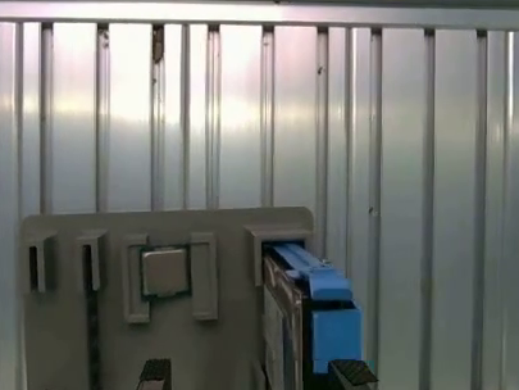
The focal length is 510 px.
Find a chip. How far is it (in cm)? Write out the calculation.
Position in the image: (167, 272)
Edges: (164, 248), (166, 297)
Apparent size = sqrt((166 - 164)^2 + (297 - 248)^2) = 49 px
Physical size ≈ 3.4 cm
Depth = focal length * physical size / apparent size = 510 * 3.4 / 49 = 35.4 cm
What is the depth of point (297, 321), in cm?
22.1
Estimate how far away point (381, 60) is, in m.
0.38
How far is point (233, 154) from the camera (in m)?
0.37
